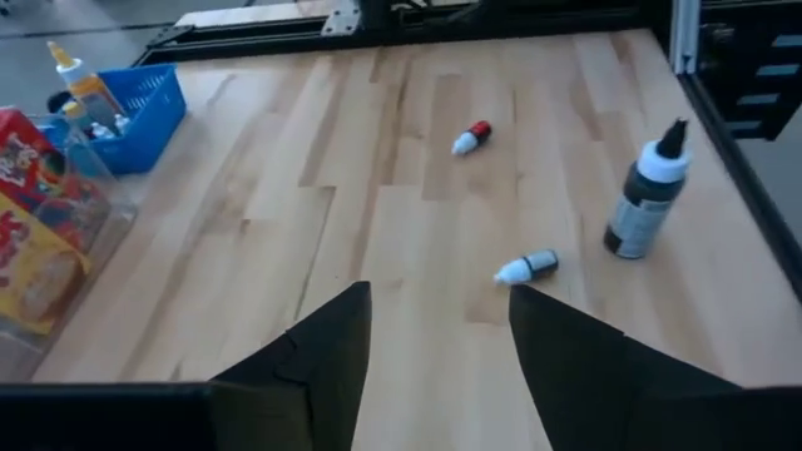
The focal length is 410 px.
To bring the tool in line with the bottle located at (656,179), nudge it right.
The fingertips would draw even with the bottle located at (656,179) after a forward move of 157 millimeters.
